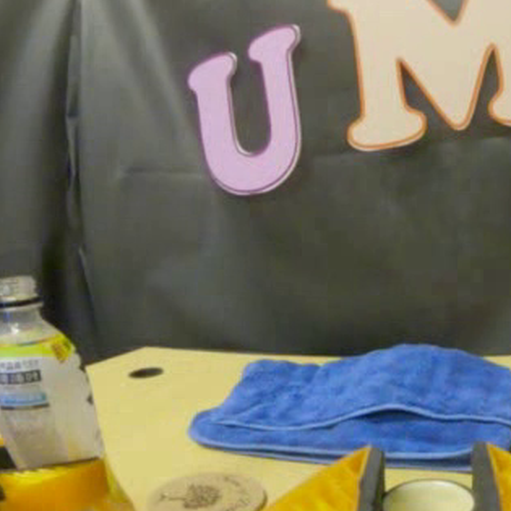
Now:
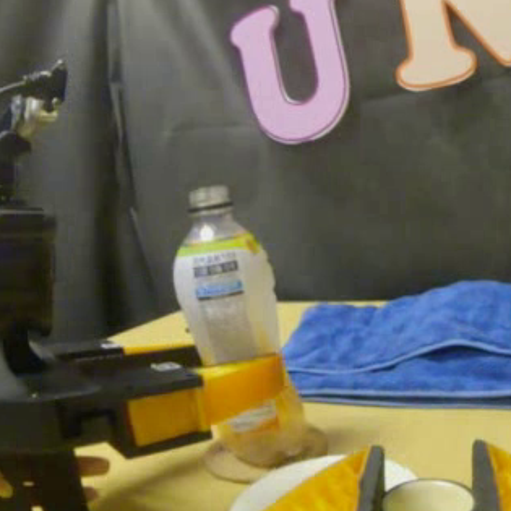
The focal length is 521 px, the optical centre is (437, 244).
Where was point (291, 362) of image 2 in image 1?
[231, 417]
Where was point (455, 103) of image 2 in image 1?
[403, 163]
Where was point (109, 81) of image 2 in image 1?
[66, 116]
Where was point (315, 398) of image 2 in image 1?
[254, 452]
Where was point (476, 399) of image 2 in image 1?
[411, 460]
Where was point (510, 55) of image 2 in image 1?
[460, 119]
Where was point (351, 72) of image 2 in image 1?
[303, 126]
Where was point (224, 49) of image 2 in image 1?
[181, 93]
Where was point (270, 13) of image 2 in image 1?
[228, 60]
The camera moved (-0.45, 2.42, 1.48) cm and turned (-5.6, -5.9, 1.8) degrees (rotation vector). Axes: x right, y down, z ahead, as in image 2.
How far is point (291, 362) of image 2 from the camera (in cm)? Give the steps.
Match in image 1: (231, 417)
Lens distortion: too large to triangulate
Depth by eye ≈ 48.9 cm
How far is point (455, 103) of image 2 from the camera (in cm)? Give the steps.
Match in image 1: (403, 163)
Lens distortion: too large to triangulate
Depth by eye ≈ 78.0 cm
